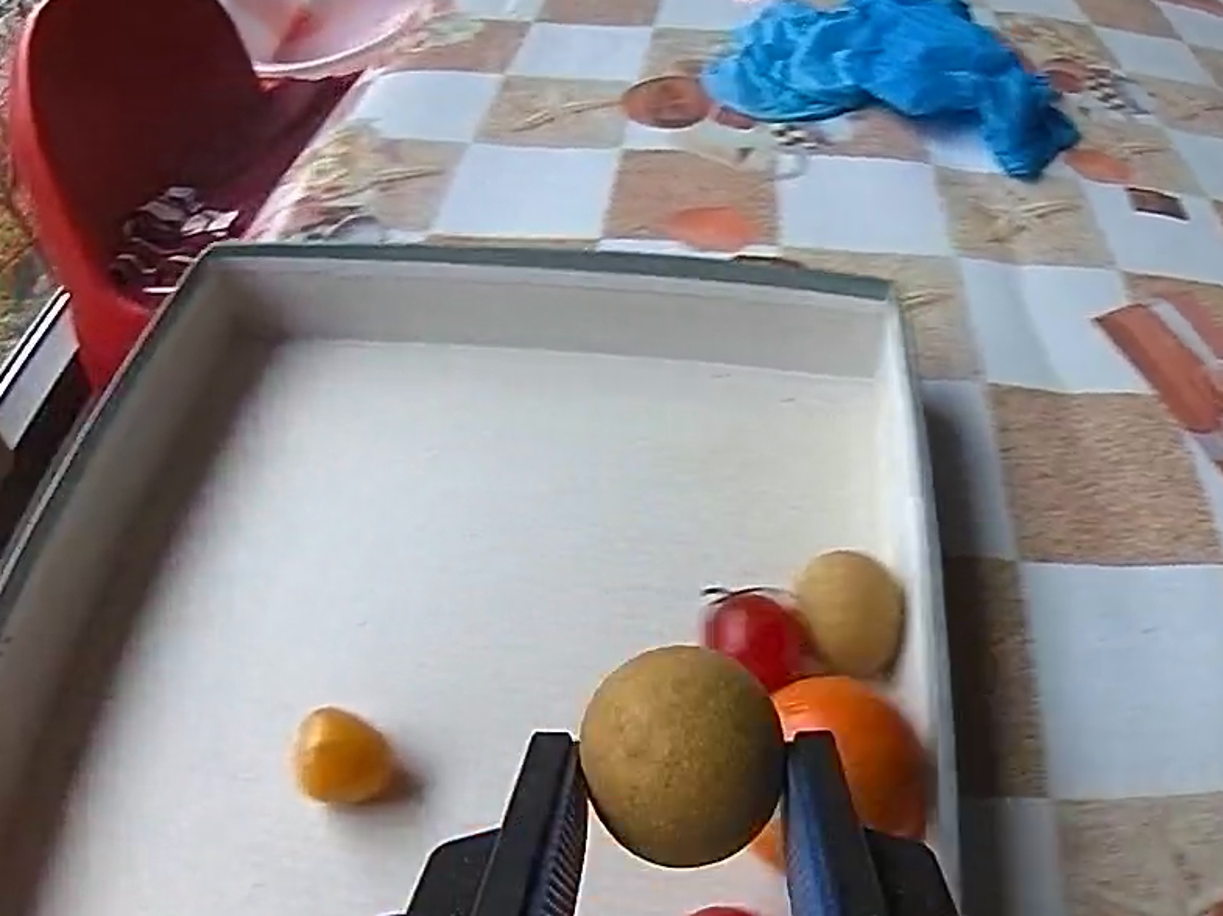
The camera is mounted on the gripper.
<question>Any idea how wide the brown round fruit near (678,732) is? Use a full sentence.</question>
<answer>The real width of the brown round fruit near (678,732) is roughly 2.4 centimeters.</answer>
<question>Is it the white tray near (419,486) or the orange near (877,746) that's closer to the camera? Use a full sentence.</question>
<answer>Looking at the white tray near (419,486) and the orange near (877,746), the camera sits closer to the orange.</answer>
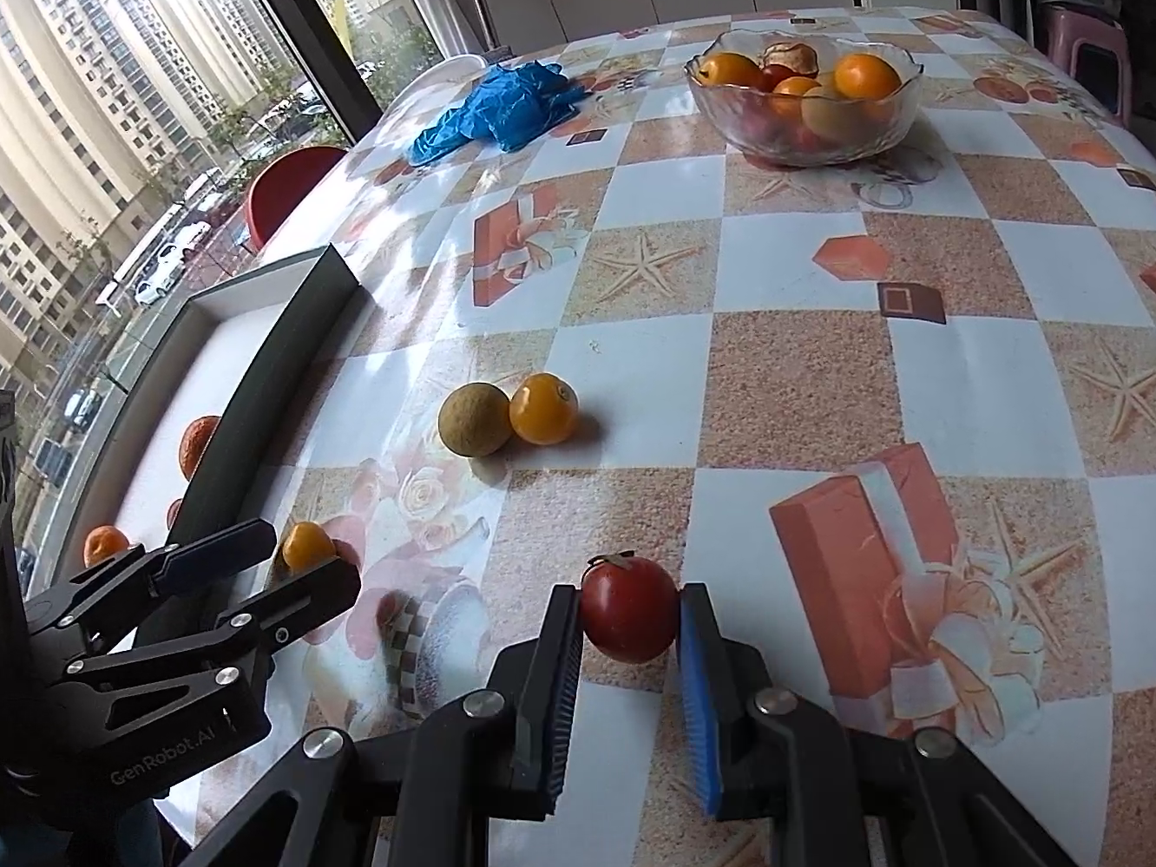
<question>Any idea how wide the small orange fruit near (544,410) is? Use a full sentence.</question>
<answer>The real width of the small orange fruit near (544,410) is roughly 2.2 centimeters.</answer>
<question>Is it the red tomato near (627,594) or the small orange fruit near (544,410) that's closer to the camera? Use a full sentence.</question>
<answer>Looking at the red tomato near (627,594) and the small orange fruit near (544,410), the camera sits closer to the red tomato.</answer>
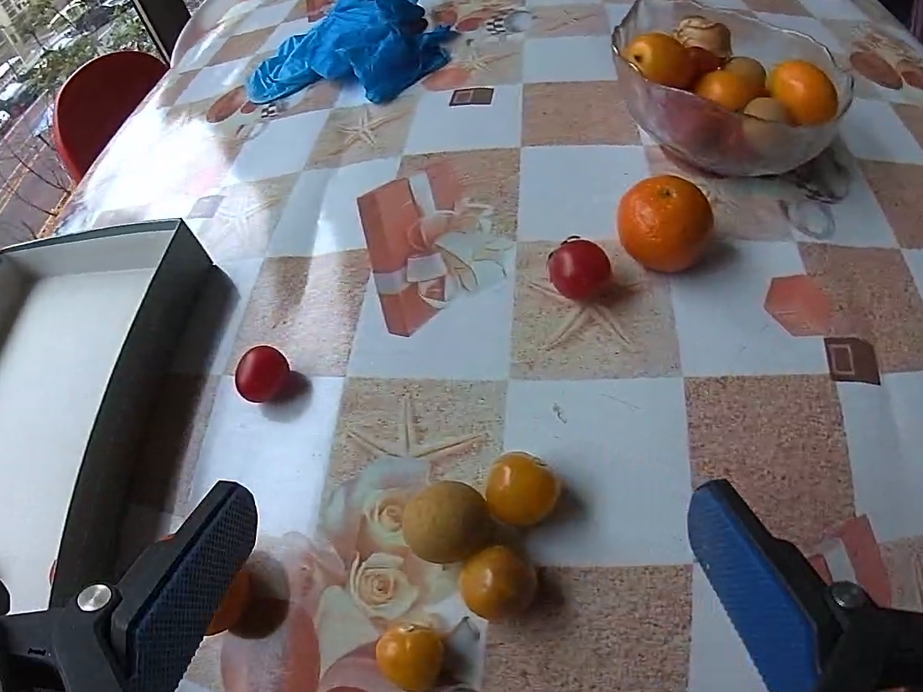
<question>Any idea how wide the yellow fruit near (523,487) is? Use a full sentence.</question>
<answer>The real width of the yellow fruit near (523,487) is roughly 2.2 centimeters.</answer>
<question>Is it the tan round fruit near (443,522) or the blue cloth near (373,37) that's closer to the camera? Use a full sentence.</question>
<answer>Looking at the tan round fruit near (443,522) and the blue cloth near (373,37), the camera sits closer to the tan round fruit.</answer>
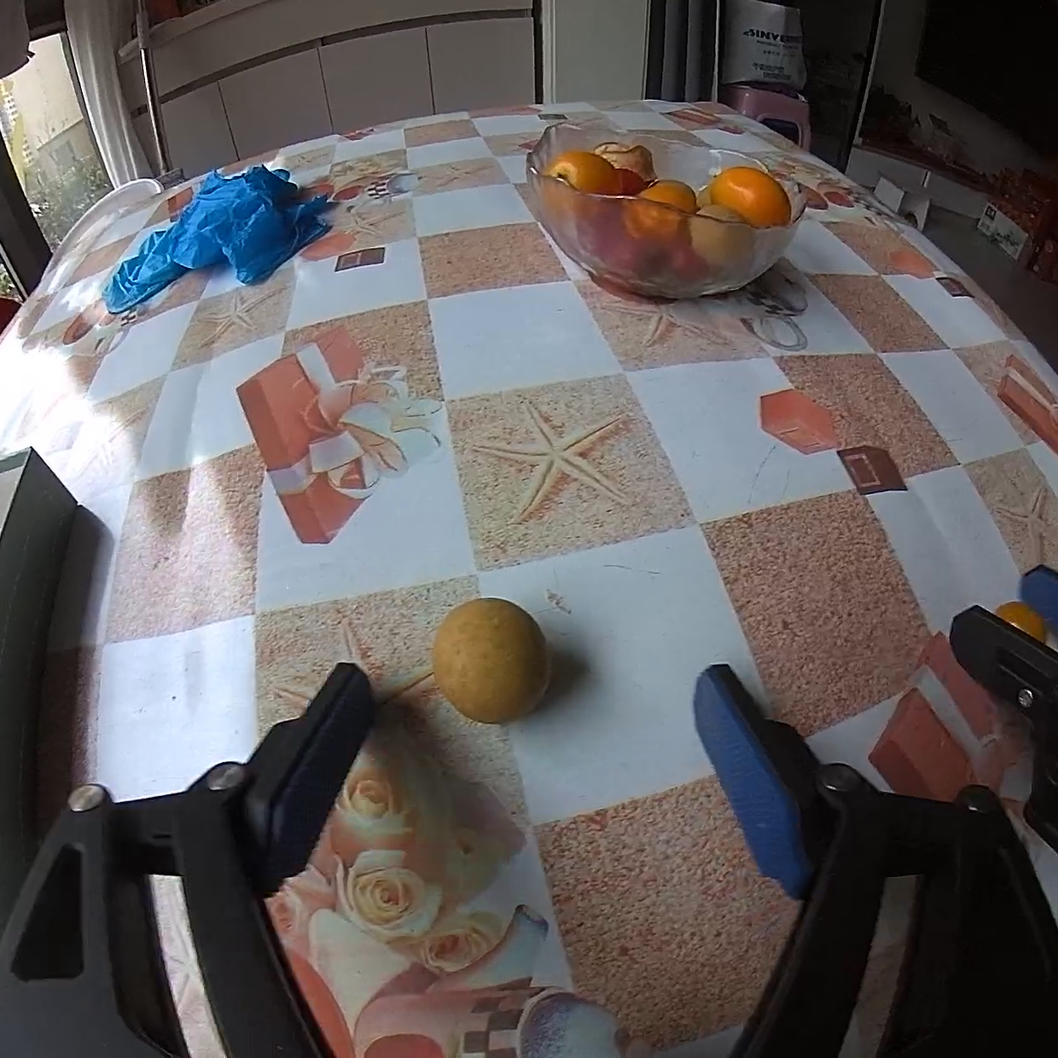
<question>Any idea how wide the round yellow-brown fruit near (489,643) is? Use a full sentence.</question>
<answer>The real width of the round yellow-brown fruit near (489,643) is roughly 2.4 centimeters.</answer>
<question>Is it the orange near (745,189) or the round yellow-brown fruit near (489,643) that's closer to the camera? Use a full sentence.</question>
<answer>Looking at the orange near (745,189) and the round yellow-brown fruit near (489,643), the camera sits closer to the round yellow-brown fruit.</answer>
